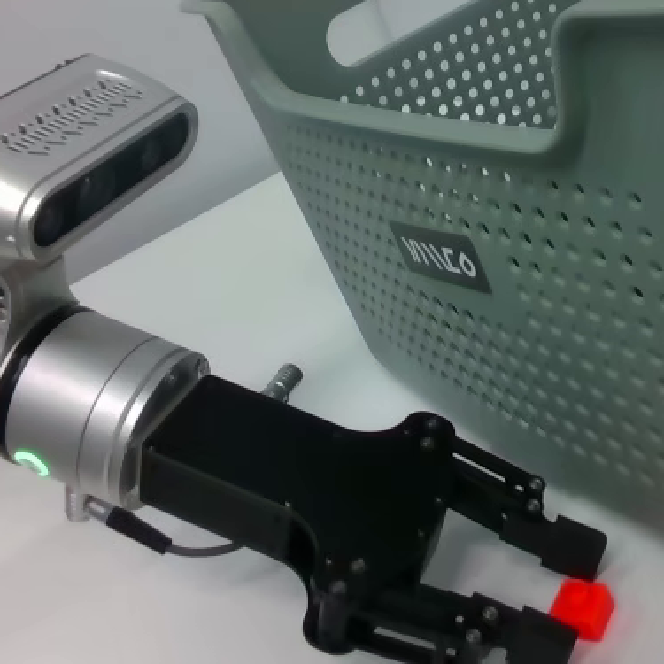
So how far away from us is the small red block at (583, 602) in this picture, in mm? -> approx. 344 millimetres
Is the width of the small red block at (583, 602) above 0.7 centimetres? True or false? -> true
